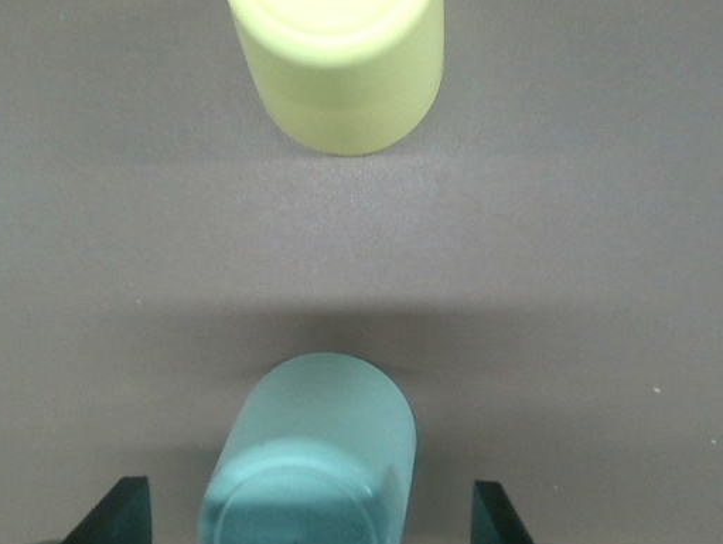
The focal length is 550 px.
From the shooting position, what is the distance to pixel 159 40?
0.733 ft

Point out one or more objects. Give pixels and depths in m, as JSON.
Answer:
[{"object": "mint cup", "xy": [306, 507], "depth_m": 0.142}, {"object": "yellow cup", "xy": [334, 40], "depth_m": 0.142}]

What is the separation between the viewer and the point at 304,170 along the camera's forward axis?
0.733 feet

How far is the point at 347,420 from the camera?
0.166m

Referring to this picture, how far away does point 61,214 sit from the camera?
0.226 m

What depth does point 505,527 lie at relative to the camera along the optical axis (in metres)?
0.121

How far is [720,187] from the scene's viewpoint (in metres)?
0.219

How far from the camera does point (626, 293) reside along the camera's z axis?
221mm

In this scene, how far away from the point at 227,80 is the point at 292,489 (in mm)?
161

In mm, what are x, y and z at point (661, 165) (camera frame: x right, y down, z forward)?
(119, -42, 219)

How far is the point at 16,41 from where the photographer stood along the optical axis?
0.738 ft

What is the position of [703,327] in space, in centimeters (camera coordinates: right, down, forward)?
(13.8, 2.3, 22.0)

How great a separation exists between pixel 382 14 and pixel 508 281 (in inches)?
4.71

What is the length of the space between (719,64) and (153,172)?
0.750 ft

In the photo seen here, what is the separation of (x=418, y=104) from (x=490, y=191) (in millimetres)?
48
